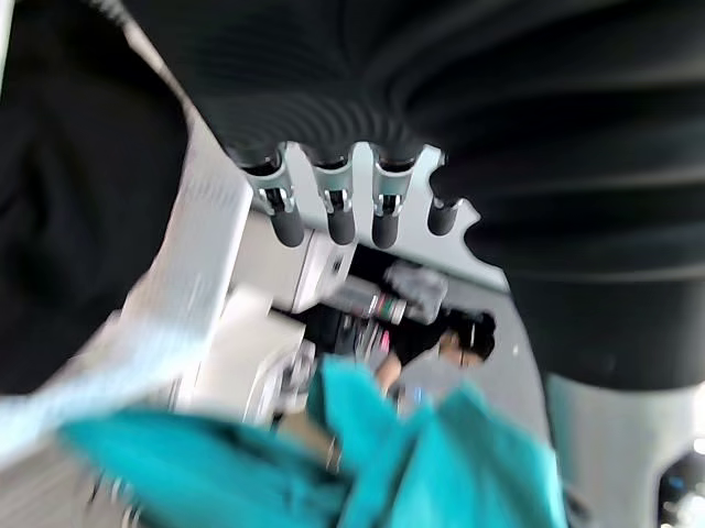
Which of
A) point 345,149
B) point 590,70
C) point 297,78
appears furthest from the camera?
point 345,149

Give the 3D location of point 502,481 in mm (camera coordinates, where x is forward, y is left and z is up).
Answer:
(147, -62, -91)

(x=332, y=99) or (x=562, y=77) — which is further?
(x=332, y=99)

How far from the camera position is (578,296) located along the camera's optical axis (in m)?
0.064

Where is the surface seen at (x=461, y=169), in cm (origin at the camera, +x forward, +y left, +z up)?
(6.3, -1.9, 2.0)

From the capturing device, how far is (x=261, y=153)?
0.318ft

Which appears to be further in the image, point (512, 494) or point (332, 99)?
point (512, 494)

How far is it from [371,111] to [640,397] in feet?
0.256

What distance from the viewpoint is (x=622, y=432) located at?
0.068m

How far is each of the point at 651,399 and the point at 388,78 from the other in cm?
7.7

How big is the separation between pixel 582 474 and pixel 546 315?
1.56 inches

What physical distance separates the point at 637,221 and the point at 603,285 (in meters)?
0.014

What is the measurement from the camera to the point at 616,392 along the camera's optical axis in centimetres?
6.6

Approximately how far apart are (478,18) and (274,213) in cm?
11.6

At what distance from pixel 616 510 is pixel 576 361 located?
37mm

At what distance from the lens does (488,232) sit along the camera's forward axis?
0.067 meters

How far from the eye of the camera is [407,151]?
9.7 centimetres

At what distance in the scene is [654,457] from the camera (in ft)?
0.215

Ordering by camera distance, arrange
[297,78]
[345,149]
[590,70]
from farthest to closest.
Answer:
[345,149]
[297,78]
[590,70]

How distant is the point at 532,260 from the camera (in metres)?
0.062

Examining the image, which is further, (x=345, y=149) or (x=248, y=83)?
(x=345, y=149)

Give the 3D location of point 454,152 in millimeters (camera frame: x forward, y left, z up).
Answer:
(64, -18, 24)

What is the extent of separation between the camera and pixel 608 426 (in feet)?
0.227
